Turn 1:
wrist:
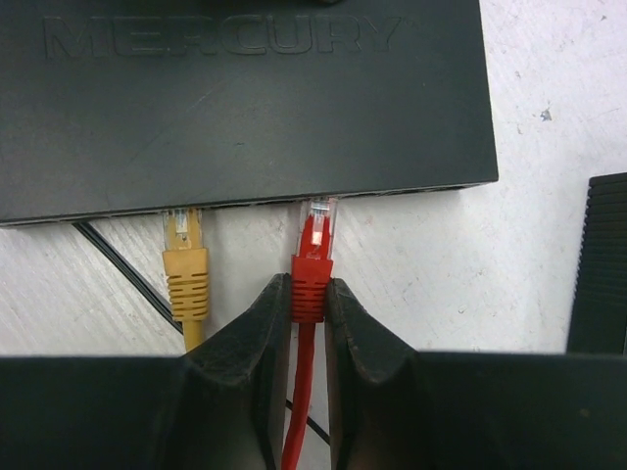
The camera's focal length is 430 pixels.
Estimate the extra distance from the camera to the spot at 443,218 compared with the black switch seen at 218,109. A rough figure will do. 4 cm
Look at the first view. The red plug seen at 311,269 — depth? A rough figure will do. 14 cm
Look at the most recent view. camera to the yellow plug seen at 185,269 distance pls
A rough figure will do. 13 cm
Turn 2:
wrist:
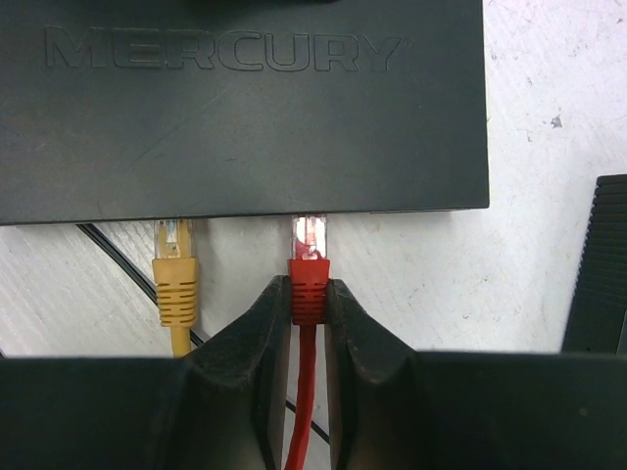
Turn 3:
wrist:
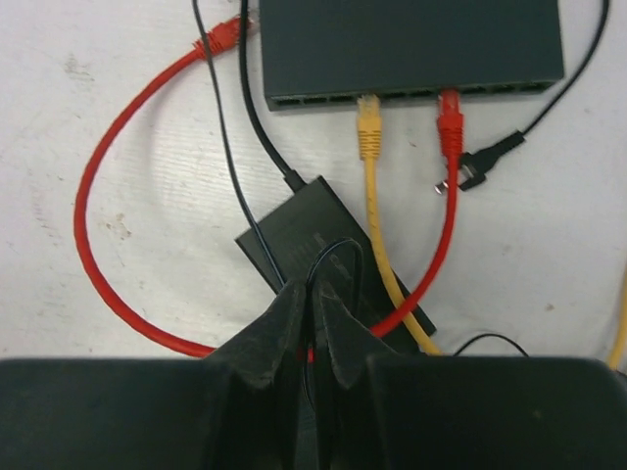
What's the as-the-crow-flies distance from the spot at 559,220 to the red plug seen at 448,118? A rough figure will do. 10 cm
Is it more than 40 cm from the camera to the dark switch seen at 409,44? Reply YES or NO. NO
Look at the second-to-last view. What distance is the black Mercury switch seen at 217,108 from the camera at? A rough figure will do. 13 cm
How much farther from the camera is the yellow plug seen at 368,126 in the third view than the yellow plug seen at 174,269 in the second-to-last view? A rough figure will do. 9 cm
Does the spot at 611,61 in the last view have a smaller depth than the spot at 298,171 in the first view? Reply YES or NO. NO
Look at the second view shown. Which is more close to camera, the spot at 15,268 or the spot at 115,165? The spot at 115,165
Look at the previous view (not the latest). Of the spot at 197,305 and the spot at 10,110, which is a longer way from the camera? The spot at 197,305
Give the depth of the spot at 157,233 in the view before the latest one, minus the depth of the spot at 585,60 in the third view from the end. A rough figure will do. -4 cm
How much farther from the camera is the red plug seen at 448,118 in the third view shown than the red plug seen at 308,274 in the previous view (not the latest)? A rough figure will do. 9 cm
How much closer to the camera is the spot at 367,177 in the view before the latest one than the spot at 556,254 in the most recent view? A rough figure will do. 12 cm
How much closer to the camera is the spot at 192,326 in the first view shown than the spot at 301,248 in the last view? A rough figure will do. 9 cm
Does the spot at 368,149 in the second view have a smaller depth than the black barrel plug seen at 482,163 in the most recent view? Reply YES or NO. YES
